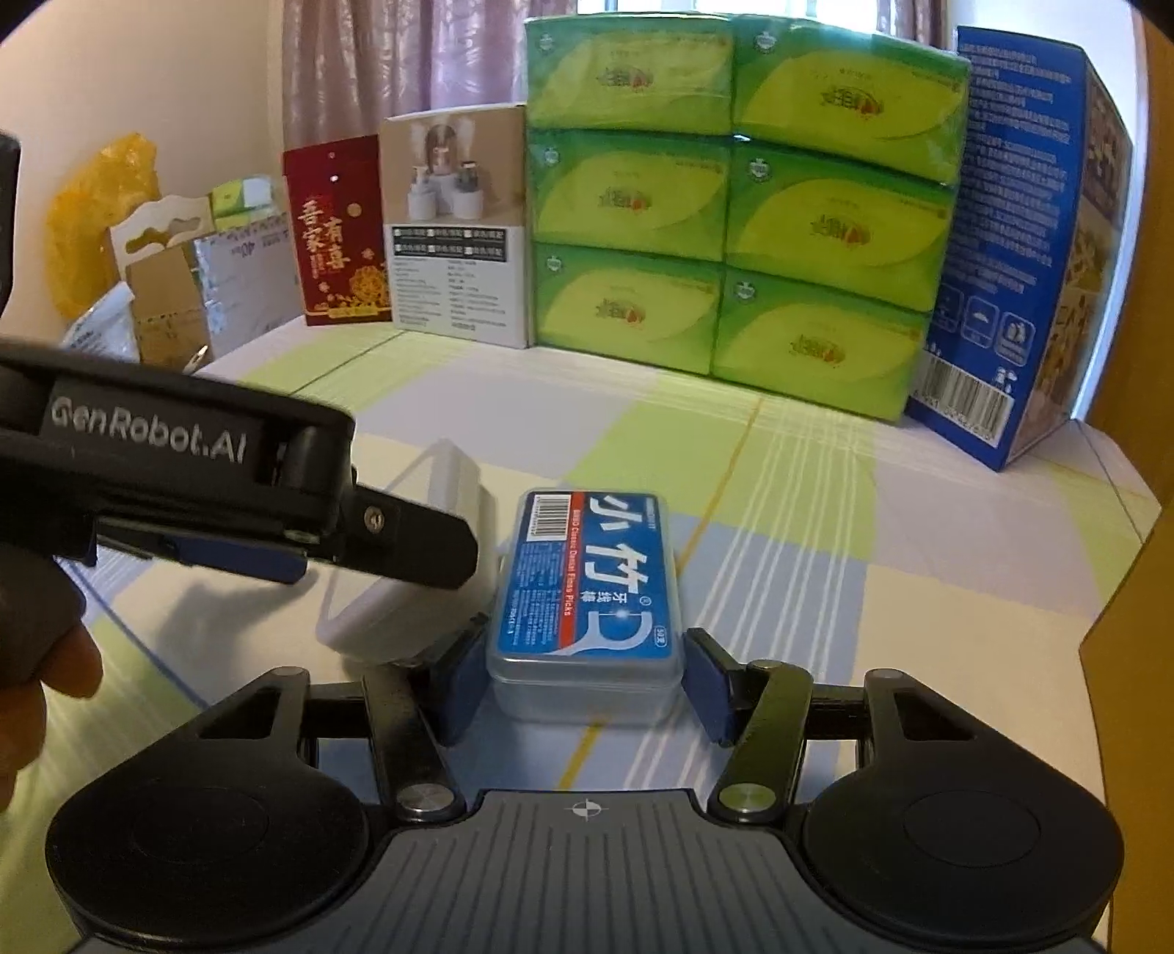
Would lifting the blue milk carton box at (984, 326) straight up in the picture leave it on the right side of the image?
Yes
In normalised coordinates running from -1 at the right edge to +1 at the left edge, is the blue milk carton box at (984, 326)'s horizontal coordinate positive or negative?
Negative
